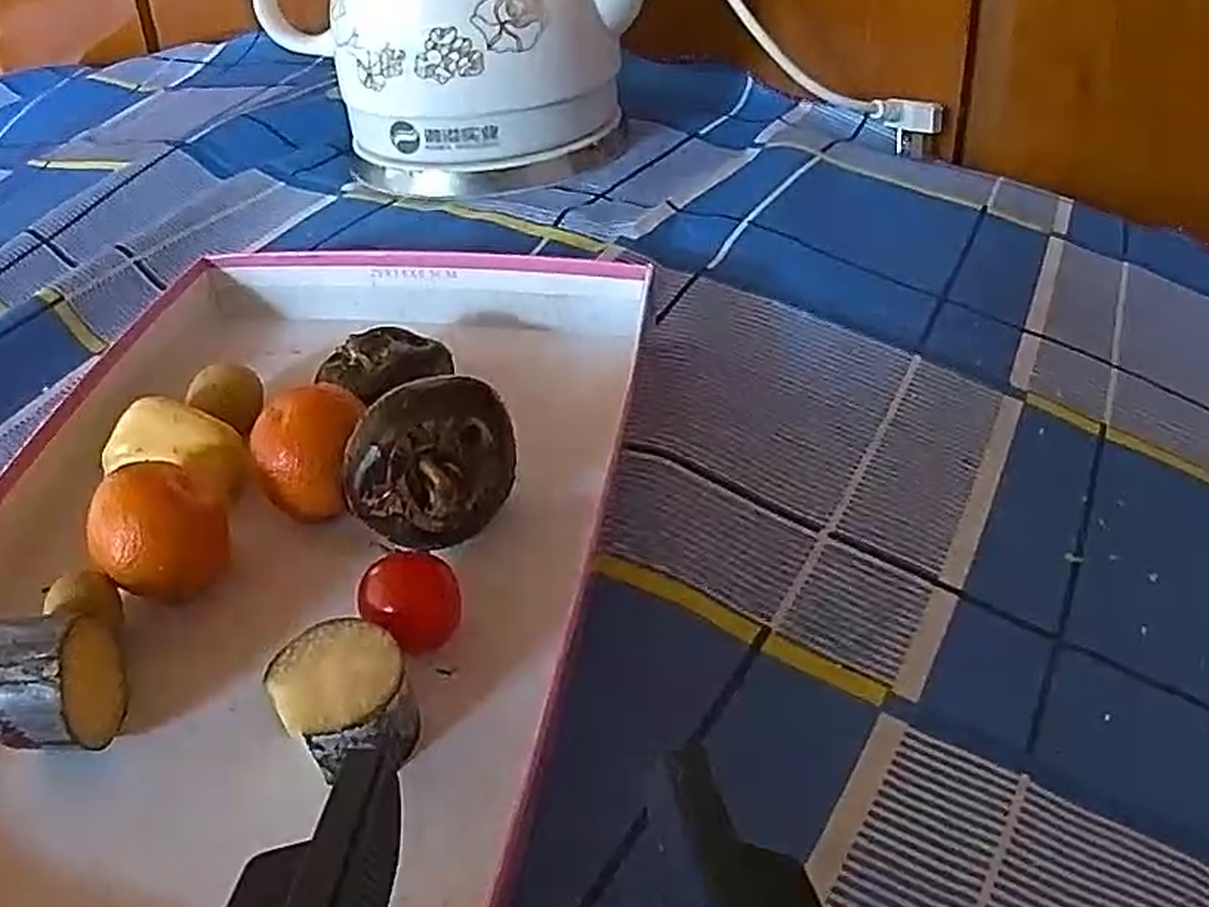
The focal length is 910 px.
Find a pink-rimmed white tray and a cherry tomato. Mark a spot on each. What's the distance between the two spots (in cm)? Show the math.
Pink-rimmed white tray: at (68, 875), depth: about 19.0 cm
Cherry tomato: at (409, 598), depth: about 21.9 cm
Offset across the image: about 10.7 cm
Depth offset = 21.9 - 19.0 = 2.9 cm
Distance = sqrt(offset across the image^2 + depth offset^2) = sqrt(10.7^2 + 2.9^2) = 11.1 cm
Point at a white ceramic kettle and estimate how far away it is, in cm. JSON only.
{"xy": [477, 40], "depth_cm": 37.5}
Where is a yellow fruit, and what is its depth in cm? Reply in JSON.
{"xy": [169, 441], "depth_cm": 26.3}
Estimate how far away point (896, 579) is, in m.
0.24
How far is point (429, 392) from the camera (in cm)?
23.8
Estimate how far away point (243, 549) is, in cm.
26.3
